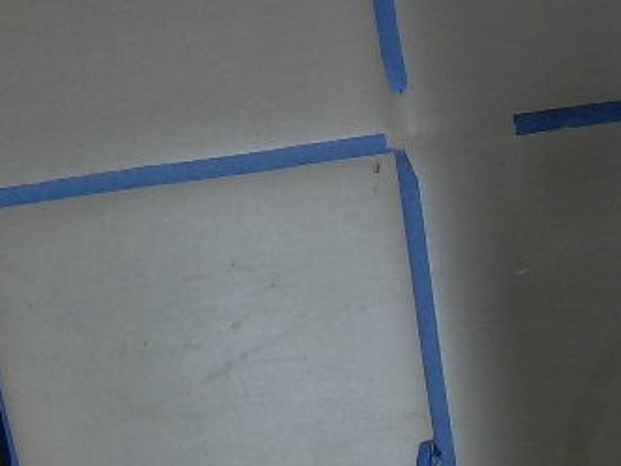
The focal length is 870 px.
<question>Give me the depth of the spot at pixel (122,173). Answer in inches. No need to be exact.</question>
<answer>18 inches</answer>
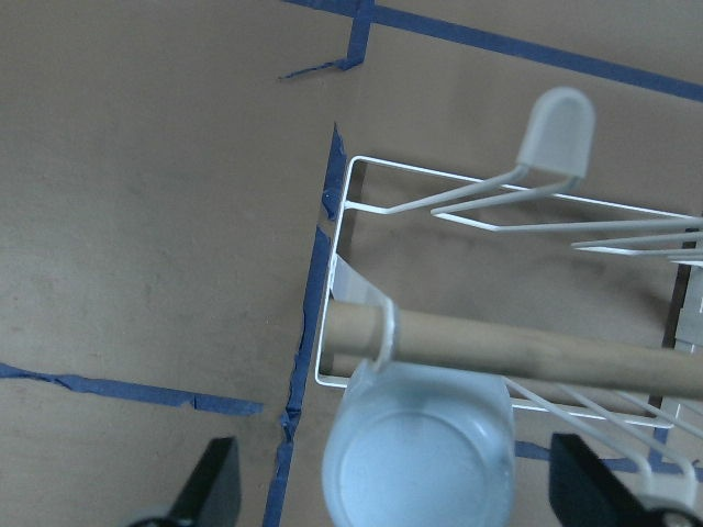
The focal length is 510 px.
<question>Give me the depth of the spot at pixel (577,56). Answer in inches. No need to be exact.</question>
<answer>12 inches</answer>
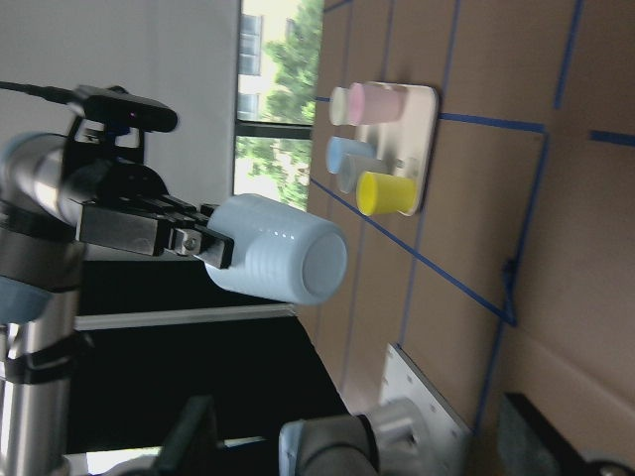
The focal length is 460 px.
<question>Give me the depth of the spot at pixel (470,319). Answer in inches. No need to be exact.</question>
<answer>26 inches</answer>
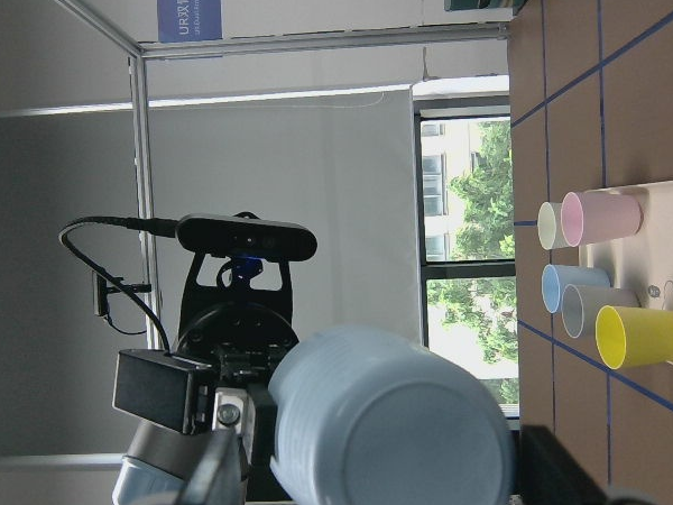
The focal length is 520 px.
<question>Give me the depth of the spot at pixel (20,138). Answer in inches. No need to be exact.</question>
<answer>92 inches</answer>
